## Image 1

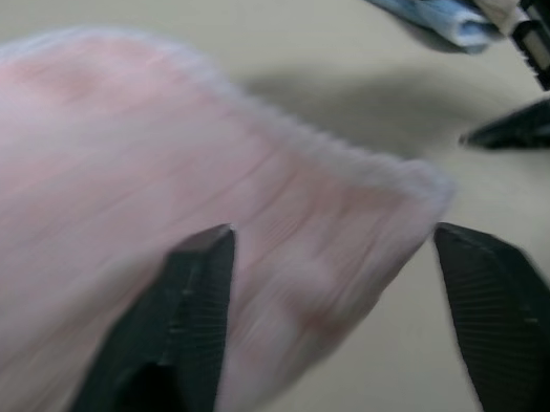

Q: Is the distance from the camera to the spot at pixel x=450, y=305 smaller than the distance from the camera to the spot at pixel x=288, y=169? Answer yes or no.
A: yes
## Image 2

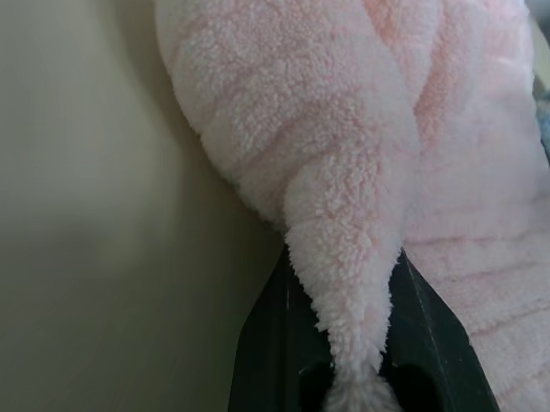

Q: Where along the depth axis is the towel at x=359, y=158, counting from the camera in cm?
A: 6.5 centimetres, roughly.
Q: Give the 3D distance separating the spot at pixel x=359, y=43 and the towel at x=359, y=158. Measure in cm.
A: Straight line: 2.6 centimetres.
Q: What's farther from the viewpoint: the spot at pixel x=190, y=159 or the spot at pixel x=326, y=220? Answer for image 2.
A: the spot at pixel x=190, y=159
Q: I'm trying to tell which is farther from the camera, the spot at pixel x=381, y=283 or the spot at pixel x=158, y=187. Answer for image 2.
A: The spot at pixel x=158, y=187 is more distant.
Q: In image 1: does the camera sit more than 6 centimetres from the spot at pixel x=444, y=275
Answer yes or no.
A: yes
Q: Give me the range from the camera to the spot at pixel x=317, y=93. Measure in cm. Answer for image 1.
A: Somewhere near 24.4 centimetres.
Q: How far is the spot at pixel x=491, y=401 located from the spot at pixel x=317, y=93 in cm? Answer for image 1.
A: Just about 20.0 centimetres.
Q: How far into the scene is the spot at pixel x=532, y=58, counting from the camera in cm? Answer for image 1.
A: The camera is 20.1 centimetres from the spot at pixel x=532, y=58.
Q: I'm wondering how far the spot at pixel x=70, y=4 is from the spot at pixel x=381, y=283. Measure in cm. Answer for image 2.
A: 8.3 centimetres or so.
